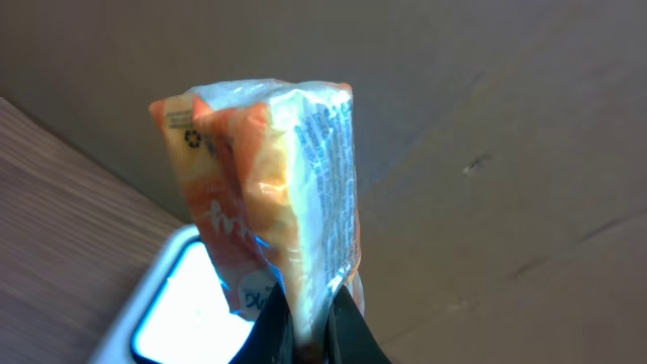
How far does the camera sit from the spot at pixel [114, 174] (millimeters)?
317 mm, roughly.

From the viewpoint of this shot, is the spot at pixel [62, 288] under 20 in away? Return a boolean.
True

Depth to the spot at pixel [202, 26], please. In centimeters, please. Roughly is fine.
Close to 23 cm.

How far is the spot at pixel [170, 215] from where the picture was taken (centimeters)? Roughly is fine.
32 cm.

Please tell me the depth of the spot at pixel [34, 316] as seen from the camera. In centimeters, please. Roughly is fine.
Around 22 cm.

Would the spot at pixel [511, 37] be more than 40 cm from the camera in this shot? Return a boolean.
False

